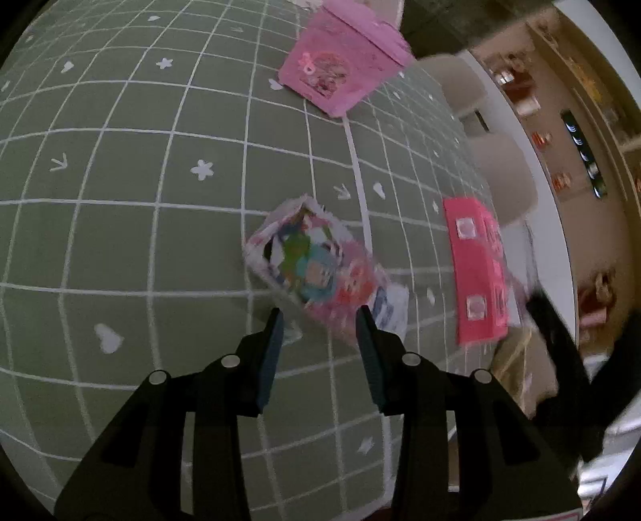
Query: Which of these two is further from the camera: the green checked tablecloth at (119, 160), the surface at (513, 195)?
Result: surface at (513, 195)
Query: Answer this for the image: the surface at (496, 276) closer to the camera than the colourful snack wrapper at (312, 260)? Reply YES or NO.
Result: NO
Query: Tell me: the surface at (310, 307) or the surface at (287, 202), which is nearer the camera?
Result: surface at (310, 307)
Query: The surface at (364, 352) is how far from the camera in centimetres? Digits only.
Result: 9.9
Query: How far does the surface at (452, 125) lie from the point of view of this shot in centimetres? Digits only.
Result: 42.9
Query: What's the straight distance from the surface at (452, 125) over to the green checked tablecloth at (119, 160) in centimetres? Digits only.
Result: 57.7
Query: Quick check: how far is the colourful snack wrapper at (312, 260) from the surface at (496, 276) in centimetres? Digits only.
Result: 25.0
